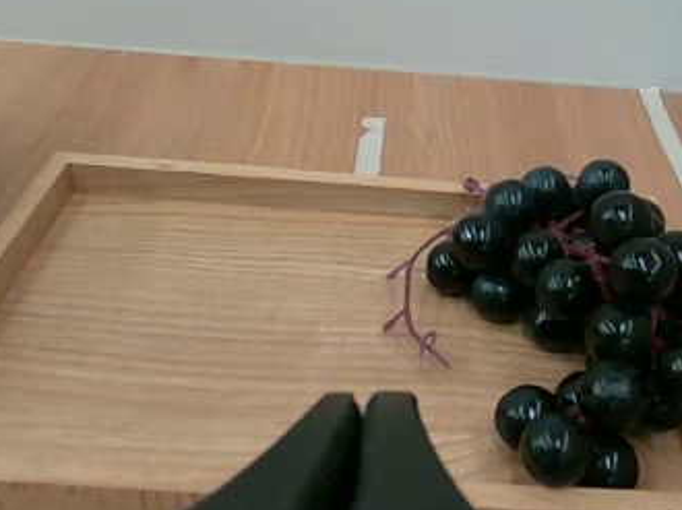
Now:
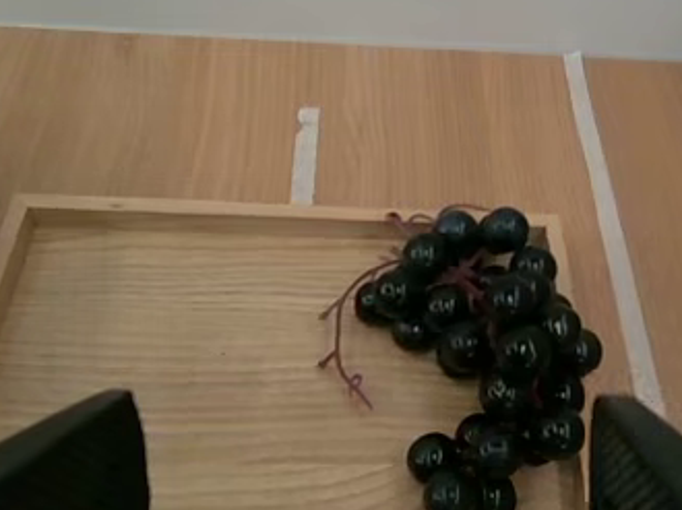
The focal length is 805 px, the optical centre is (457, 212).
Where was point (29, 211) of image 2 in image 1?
[69, 168]
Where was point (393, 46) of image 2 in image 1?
[462, 76]
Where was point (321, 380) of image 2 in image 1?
[385, 345]
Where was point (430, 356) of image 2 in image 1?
[516, 326]
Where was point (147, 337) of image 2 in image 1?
[184, 294]
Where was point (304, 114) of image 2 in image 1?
[369, 122]
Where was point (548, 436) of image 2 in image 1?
[680, 371]
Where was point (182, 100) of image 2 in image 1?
[242, 107]
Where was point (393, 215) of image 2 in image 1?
[471, 182]
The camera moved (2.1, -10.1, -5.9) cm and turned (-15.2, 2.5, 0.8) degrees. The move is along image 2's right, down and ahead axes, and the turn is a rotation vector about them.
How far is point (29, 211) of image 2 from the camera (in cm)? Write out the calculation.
In image 1: (69, 168)
Lens distortion: small
Corrected for the turn = (69, 168) rotated by (15.2, -2.5, -0.8) degrees = (1, -52)
Parallax in y = -52 − 211 = -263 px
Pixels from centre = -52 − 212 = -264 px
Depth = (focal length × move down − pixels from centre × move ahead) / parallax = (805 × (-10.1) − (-264) × (-5.9)) / (-263) = (-8130.5 − 1557.6) / (-263) = -9688.1 / (-263) = 36.8 cm
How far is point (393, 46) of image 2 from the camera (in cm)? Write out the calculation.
In image 1: (462, 76)
Lens distortion: small
Corrected for the turn = (462, 76) rotated by (15.2, -2.5, -0.8) degrees = (422, -160)
Parallax in y = -160 − 46 = -206 px
Pixels from centre = -160 − 212 = -372 px
Depth = (focal length × move down − pixels from centre × move ahead) / parallax = (805 × (-10.1) − (-372) × (-5.9)) / (-206) = (-8130.5 − 2194.8) / (-206) = -10325.3 / (-206) = 50.1 cm
